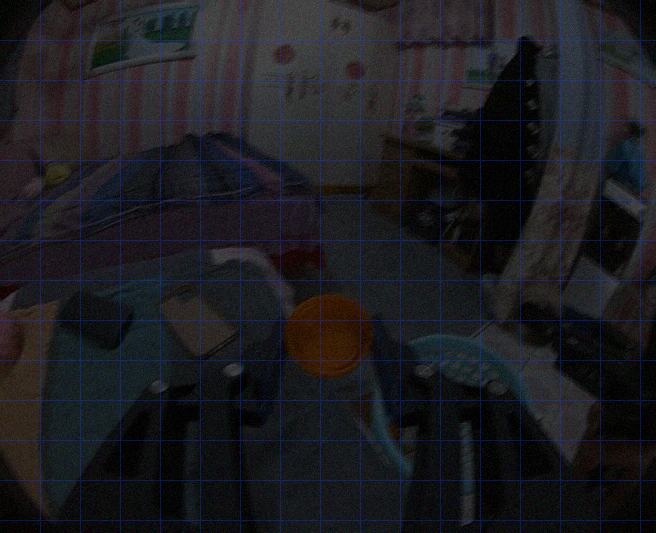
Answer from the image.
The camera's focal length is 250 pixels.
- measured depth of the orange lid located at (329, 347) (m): 0.110
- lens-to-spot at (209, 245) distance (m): 0.879
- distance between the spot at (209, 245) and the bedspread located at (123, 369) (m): 0.704
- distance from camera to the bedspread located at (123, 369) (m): 0.228
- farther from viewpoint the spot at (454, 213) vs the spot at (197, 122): spot at (197, 122)
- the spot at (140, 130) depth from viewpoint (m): 1.810
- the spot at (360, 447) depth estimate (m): 0.208
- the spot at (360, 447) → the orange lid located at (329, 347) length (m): 0.184
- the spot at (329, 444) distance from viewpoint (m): 0.206
